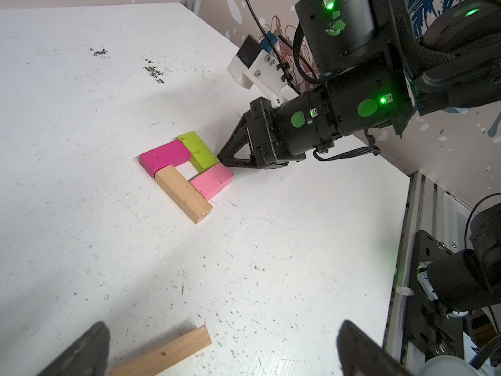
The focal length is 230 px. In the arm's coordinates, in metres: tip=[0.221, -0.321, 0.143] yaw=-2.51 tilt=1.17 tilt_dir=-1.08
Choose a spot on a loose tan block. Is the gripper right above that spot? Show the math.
Loose tan block: pixel (158, 358)
Where the gripper would land: (176, 362)
Offset right in the picture ≈ -0.013 m
Offset up in the picture ≈ 0.002 m
Picture right, in the arm's axes = (cos(yaw), sin(yaw)) = (cos(-2.51), sin(-2.51)) = (-0.807, -0.590)
Picture up, in the arm's axes = (-sin(yaw), cos(yaw)) = (0.590, -0.807)
Move = offset right * picture right + offset up * picture up = -0.013 * (-0.807, -0.590) + 0.002 * (0.590, -0.807) = (0.012, 0.006) m
Goal = tip + move = (0.221, -0.321) + (0.012, 0.006) = (0.233, -0.315) m
Distance to move = sqrt(0.012^2 + 0.006^2) = 0.013 m
Lined up (within 0.02 m)? 0.013 < 0.02, so yes
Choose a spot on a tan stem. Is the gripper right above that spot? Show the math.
Tan stem: pixel (184, 193)
Where the gripper would land: (176, 362)
Offset right in the picture ≈ -0.009 m, after correcting for the viewing angle (in raw pixels, the point is right of the landing spot)
Offset up in the picture ≈ 0.157 m
Picture right, in the arm's axes = (cos(yaw), sin(yaw)) = (cos(-2.51), sin(-2.51)) = (-0.807, -0.590)
Picture up, in the arm's axes = (-sin(yaw), cos(yaw)) = (0.590, -0.807)
Move = offset right * picture right + offset up * picture up = -0.009 * (-0.807, -0.590) + 0.157 * (0.590, -0.807) = (0.100, -0.121) m
Goal = tip + move = (0.221, -0.321) + (0.100, -0.121) = (0.321, -0.442) m
Distance to move = sqrt(0.100^2 + (-0.121)^2) = 0.157 m
Lined up (within 0.02 m)? 0.157 >= 0.02, so no
